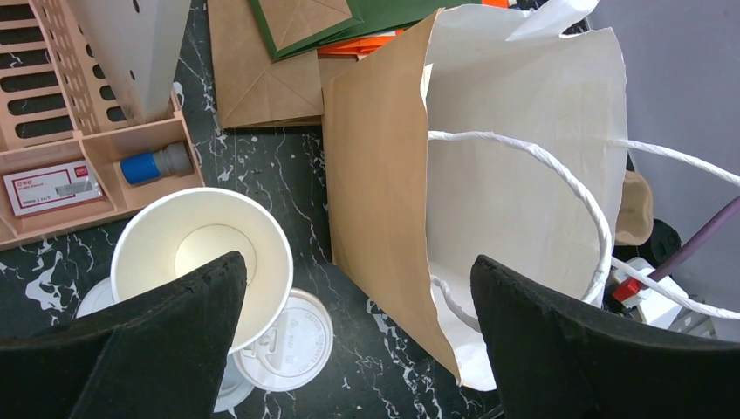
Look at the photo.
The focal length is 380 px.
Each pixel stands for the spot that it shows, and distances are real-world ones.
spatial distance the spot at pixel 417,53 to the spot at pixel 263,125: 0.26 metres
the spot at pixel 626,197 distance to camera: 0.56 metres
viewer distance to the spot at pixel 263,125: 0.42 metres
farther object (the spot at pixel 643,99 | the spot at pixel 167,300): the spot at pixel 643,99
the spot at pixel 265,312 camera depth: 0.22 metres
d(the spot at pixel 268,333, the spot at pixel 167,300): 0.24 metres
